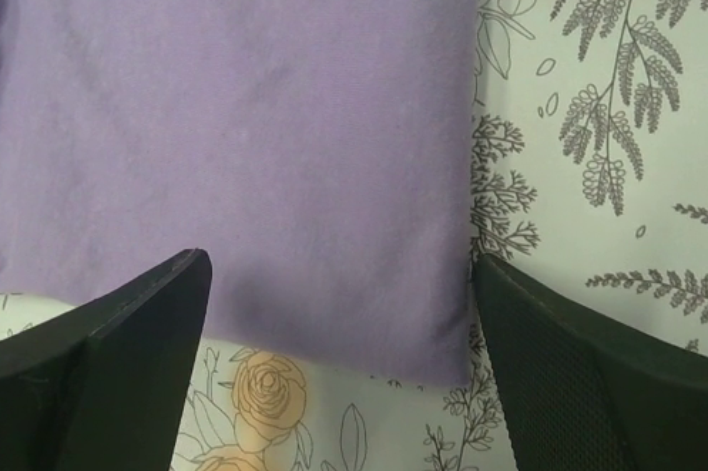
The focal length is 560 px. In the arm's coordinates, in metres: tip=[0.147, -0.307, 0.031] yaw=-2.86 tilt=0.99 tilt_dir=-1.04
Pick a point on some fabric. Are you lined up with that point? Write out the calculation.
Fabric: at (185, 49)
Going straight down, the gripper lands at: (338, 264)
Offset right in the image ≈ -0.053 m
Offset up in the image ≈ 0.066 m
Image right, in the arm's axes = (cos(yaw), sin(yaw)) = (cos(-2.86), sin(-2.86)) = (-0.961, -0.278)
Image up, in the arm's axes = (-sin(yaw), cos(yaw)) = (0.278, -0.961)
Move = offset right * image right + offset up * image up = -0.053 * (-0.961, -0.278) + 0.066 * (0.278, -0.961) = (0.069, -0.049) m
Goal = tip + move = (0.147, -0.307) + (0.069, -0.049) = (0.216, -0.356) m
Distance to move = sqrt(0.069^2 + (-0.049)^2) = 0.085 m
Lined up (within 0.02 m)? 0.085 >= 0.02, so no
